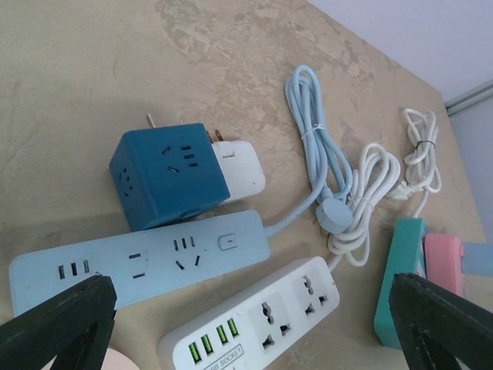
Query: If only the pink power strip at (x=444, y=250) can be moved, which way, right or left, should it go in the camera image to line up with the gripper?
Result: left
Query: If arms enter from the left and right edges of the photo and the nearer arm always does the grasp, should the right arm take the pink power strip at (x=444, y=250)?
Result: yes
